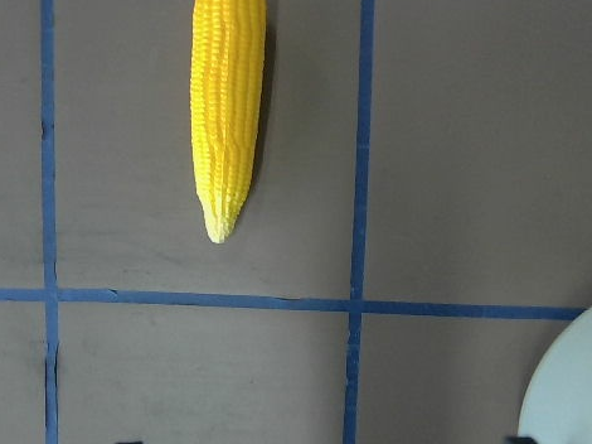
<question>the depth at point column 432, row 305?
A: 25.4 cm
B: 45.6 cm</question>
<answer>B: 45.6 cm</answer>
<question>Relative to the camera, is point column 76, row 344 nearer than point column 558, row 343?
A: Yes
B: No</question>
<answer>B: No</answer>
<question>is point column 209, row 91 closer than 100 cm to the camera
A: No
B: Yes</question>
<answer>B: Yes</answer>
